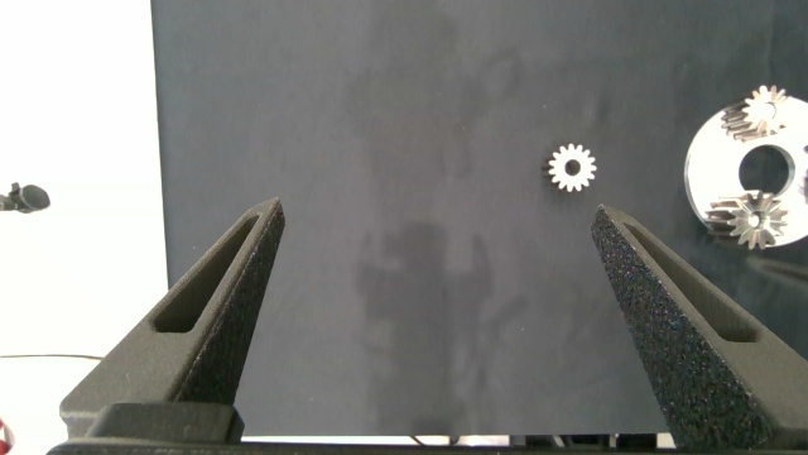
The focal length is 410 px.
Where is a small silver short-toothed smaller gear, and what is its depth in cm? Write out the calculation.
Location: (745, 216)
Edges: (716, 202), (781, 230)
Apparent size = sqrt((781 - 716)^2 + (230 - 202)^2) = 71 px
Physical size: about 6.3 cm
Depth = focal length * physical size / apparent size = 410 * 6.3 / 71 = 36.4 cm
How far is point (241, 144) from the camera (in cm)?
41.1
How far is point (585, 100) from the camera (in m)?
0.393
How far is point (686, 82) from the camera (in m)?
0.388
